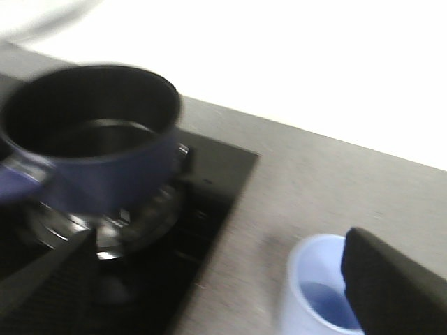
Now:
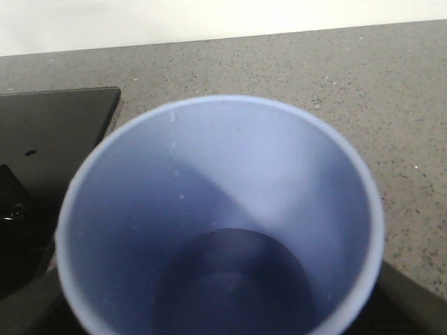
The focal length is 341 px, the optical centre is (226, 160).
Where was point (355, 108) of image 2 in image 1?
[402, 229]
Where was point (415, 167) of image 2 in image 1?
hidden
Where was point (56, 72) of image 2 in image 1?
[222, 124]
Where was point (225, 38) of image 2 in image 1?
[334, 138]
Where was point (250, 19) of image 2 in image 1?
[356, 133]
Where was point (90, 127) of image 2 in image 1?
[241, 177]
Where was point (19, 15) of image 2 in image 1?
[212, 81]
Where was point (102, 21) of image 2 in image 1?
[260, 101]
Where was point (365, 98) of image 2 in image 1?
[411, 225]
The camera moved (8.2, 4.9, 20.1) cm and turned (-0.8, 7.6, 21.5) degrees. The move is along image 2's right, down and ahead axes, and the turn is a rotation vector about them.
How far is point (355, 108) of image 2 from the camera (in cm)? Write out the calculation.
Match in image 1: (402, 229)
Lens distortion: small
Corrected for the turn = (402, 229) rotated by (0.8, -7.6, -21.5) degrees = (360, 163)
Disparity in y = 163 − 108 = 55 px
Pixels from centre = 163 − 160 = 3 px
Depth = (focal length × move down − pixels from centre × move ahead) ÷ disparity = (341 × 4.9 − 3 × 20.1) ÷ 55 = (1670.9 − 60.3) ÷ 55 = 1610.6 ÷ 55 = 29.3 cm
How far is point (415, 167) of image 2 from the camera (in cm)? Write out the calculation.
Match in image 1: hidden, so can't triangulate
Estimated depth ≈ 23.7 cm
